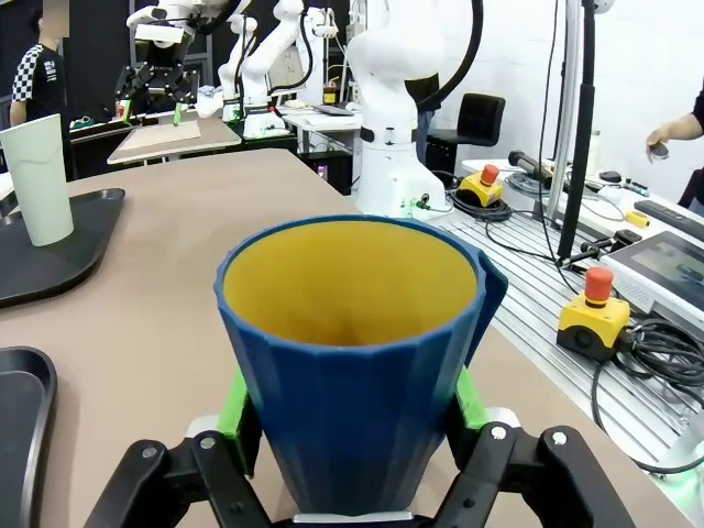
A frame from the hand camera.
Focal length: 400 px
Operator: Need the camera-distance difference: the mint tumbler at (40, 179) minus the blue mug at (356, 373).
Robot: About 0.294 meters.
Operator: how far pixel (545, 220) from the mint tumbler at (40, 179)
Robot: About 0.967 meters.
Operator: What's the z-distance of pixel (495, 152) from the camera?
Robot: About 2.740 meters.
Operator: Checking: how far is pixel (194, 217) from my camera right now?
Robot: About 0.474 meters.
Operator: Judging by depth only, is pixel (51, 204) nearer to the viewer than pixel (131, 140)? True or false?
Robot: True.
Operator: Roughly how far is the blue mug at (356, 373) from pixel (495, 152) in the actual scene?
Robot: About 3.005 meters.
Operator: distance pixel (131, 140) and pixel (51, 204)
Robot: About 1.787 meters.
Operator: Given 0.96 meters, is pixel (532, 72) nearer the camera than that? True or false?
Robot: False.
